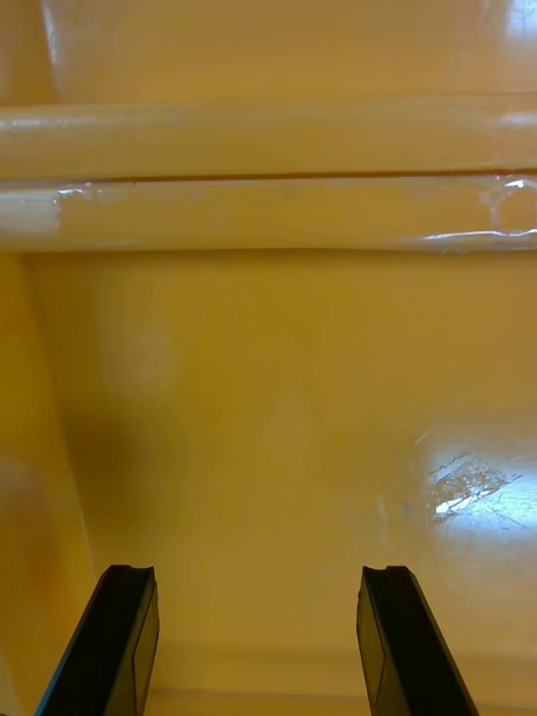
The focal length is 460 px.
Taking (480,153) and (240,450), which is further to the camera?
(240,450)

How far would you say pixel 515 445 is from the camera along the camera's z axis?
197 mm

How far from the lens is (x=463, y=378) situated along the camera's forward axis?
0.611 ft

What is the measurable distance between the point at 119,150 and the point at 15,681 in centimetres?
19.5

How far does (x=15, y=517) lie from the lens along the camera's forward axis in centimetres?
17.3

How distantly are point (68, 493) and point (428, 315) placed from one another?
0.587 feet

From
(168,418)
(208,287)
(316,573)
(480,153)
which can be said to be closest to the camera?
(480,153)

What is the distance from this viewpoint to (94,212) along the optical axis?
104 millimetres

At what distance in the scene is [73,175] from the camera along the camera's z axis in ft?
0.332

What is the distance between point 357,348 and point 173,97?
11.2 cm

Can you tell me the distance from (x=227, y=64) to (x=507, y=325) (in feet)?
0.452

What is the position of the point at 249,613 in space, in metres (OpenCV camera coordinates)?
(-0.010, 0.137, 0.242)

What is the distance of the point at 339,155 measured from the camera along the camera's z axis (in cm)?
9.8

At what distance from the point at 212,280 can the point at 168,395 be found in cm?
5.4

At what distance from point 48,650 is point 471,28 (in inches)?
11.17

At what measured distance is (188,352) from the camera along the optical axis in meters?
0.186

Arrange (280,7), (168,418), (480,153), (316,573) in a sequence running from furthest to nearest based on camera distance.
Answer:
(316,573) → (168,418) → (280,7) → (480,153)

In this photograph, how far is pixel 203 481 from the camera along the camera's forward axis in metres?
0.211

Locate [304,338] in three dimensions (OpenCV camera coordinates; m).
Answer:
(0.014, -0.008, 0.182)

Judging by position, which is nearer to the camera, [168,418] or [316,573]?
[168,418]

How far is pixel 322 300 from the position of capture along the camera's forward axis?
0.176 meters

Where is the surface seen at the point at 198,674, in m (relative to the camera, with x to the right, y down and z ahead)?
(-0.041, 0.185, 0.262)

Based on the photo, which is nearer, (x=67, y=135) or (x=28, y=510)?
(x=67, y=135)
